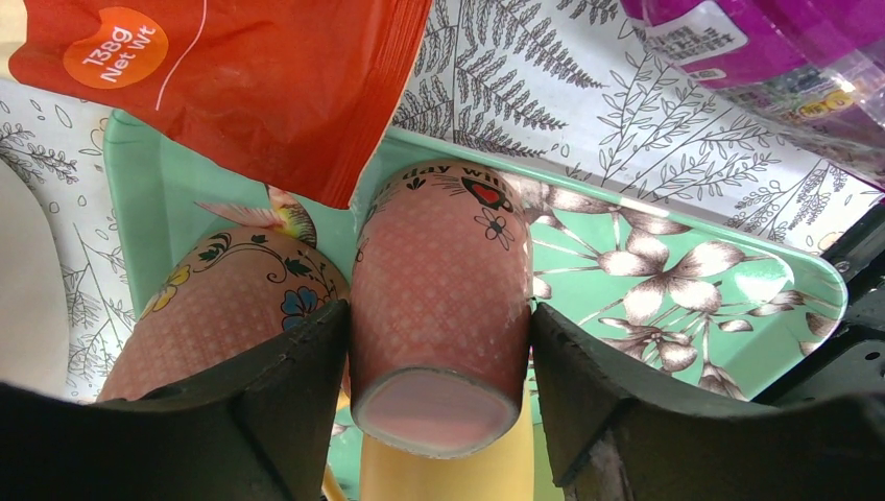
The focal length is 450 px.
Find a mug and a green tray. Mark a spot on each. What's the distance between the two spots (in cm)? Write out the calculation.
Mug: pixel (440, 291), depth ≈ 12.4 cm
Green tray: pixel (750, 296), depth ≈ 20.7 cm
Difference across the image ≈ 14.4 cm
Depth difference = 20.7 - 12.4 = 8.3 cm
Straight-line distance = √(difference across the image² + depth difference²) = √(14.4² + 8.3²) = 16.6 cm
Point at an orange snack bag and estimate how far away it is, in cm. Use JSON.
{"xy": [265, 80], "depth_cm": 12.6}
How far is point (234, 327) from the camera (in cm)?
15.8
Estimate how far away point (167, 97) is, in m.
0.120
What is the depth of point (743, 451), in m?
0.047
